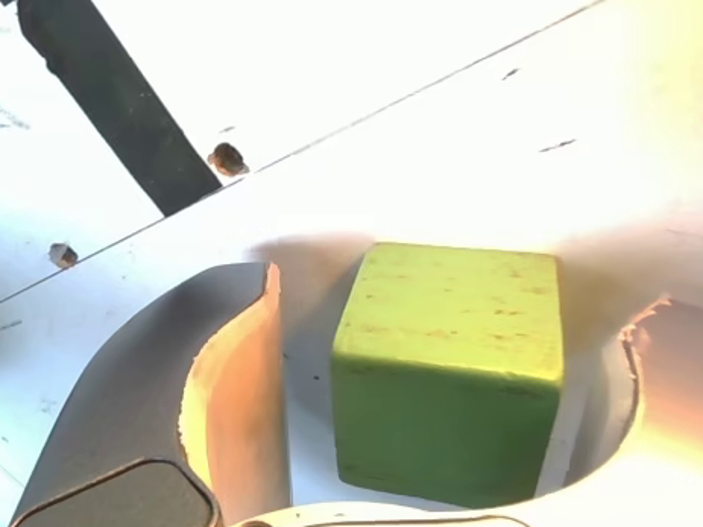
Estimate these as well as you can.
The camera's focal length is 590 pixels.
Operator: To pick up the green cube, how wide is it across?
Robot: Around 3.9 centimetres, I'd say.
